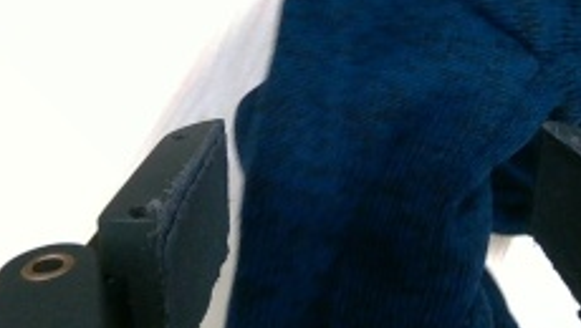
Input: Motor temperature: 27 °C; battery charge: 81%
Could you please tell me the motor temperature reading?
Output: The motor temperature is 27 °C.
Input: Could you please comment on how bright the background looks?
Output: The background is very bright and looks washed out to white.
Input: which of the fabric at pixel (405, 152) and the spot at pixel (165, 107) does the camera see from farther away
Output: spot at pixel (165, 107)
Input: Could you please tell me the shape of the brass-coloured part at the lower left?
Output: A round ring
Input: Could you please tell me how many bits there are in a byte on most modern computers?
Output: Eight bits
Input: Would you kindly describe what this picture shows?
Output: A piece of dark blue, ribbed-looking fabric lies on a white surface, with dark gripper jaws visible at the left and right edges.
